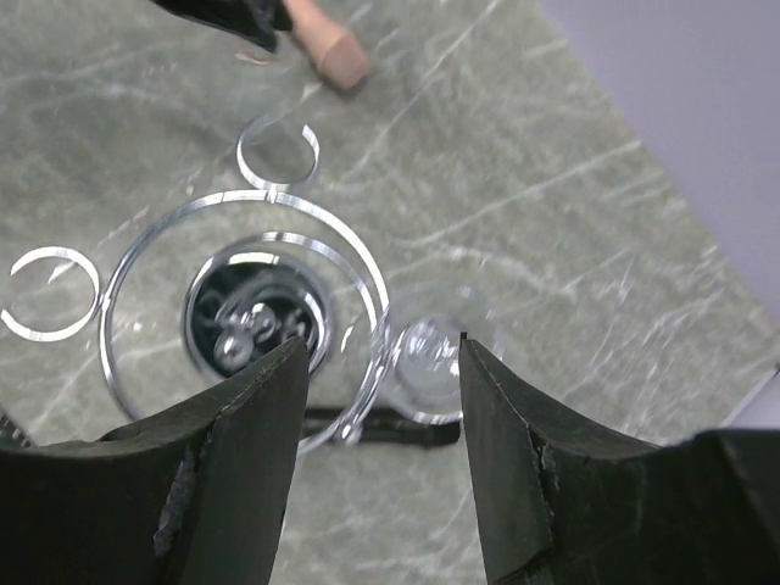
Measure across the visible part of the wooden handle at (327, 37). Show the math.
True span: about 4.5 cm
Edges: (306, 52), (344, 27)
Span in the image = sqrt((344 - 306)^2 + (52 - 27)^2) = 45 px
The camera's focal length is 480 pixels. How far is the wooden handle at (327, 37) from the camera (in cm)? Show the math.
Distance from the camera = focal length * true span / span in the image = 480 * 4.5 / 45 = 48.0 cm
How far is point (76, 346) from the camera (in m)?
0.45
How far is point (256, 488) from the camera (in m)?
0.10
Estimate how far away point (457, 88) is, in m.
0.54
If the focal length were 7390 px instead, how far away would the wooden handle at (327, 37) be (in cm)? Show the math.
Distance from the camera = focal length * true span / span in the image = 7390 * 4.5 / 45 = 739.0 cm
